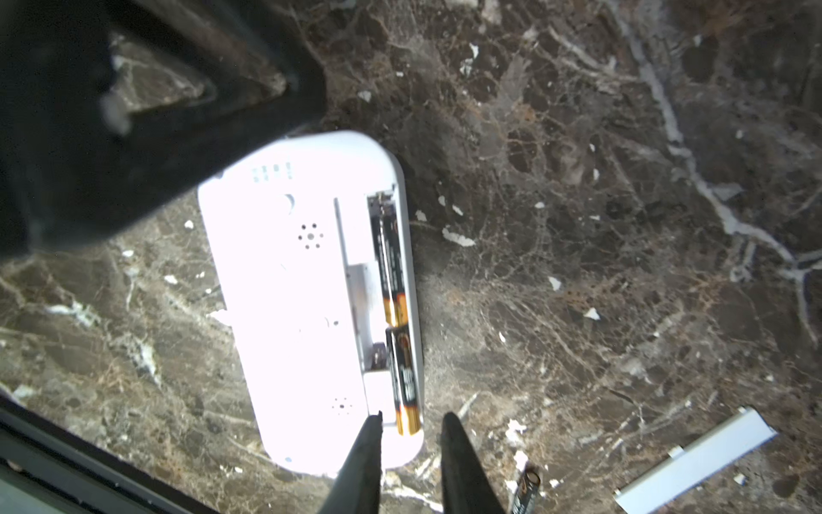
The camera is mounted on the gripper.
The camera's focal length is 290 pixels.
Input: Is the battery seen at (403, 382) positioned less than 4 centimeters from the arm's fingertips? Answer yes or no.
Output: Yes
